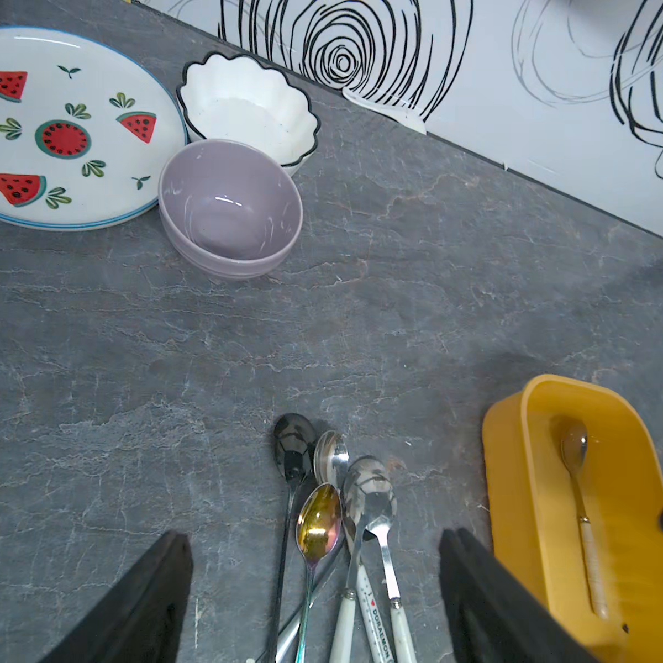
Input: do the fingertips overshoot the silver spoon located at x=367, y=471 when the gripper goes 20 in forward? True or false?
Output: True
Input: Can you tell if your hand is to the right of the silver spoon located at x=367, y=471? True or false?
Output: False
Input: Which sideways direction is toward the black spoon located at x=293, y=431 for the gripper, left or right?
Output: Left
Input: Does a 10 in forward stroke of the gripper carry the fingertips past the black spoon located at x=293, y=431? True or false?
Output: True
